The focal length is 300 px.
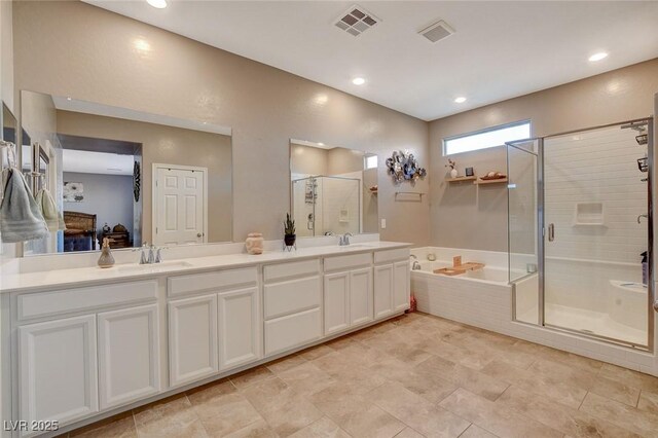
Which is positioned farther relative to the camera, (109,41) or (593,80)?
(593,80)

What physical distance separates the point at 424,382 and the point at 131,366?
6.49 ft

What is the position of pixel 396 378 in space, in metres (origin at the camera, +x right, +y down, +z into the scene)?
(0.51, 1.21, 2.29)

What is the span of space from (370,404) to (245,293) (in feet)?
3.83

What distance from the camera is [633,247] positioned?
3131 mm

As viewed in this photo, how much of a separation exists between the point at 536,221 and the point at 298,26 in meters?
3.08

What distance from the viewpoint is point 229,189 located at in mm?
2795

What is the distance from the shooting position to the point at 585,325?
303 centimetres

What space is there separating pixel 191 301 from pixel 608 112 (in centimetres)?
446

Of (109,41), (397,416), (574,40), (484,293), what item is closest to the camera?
(397,416)

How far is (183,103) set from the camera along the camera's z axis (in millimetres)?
2561

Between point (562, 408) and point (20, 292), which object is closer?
point (20, 292)

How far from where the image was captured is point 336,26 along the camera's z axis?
2.46 metres

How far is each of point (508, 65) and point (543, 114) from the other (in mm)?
1029

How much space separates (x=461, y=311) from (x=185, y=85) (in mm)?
3624

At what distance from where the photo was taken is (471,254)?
14.5ft

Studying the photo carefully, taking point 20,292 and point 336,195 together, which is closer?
point 20,292

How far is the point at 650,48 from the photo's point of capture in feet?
9.13

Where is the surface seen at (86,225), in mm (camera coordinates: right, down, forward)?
(-1726, 48, 2148)

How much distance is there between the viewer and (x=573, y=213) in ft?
11.4

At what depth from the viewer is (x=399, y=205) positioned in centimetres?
443

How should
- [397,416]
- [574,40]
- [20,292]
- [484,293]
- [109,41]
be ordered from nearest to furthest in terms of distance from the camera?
[20,292], [397,416], [109,41], [574,40], [484,293]

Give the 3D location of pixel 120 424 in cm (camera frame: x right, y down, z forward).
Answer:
(-124, 123, 180)
